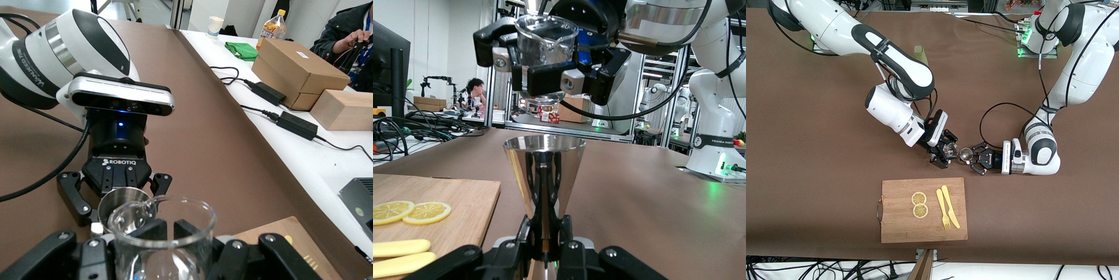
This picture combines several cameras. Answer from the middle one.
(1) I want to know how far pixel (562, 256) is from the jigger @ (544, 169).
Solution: Looks like 0.042 metres.
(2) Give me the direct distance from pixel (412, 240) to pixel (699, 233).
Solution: Estimated: 0.421 metres.
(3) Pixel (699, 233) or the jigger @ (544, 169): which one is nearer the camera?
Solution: That would be the jigger @ (544, 169).
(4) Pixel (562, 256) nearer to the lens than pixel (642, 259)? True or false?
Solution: true
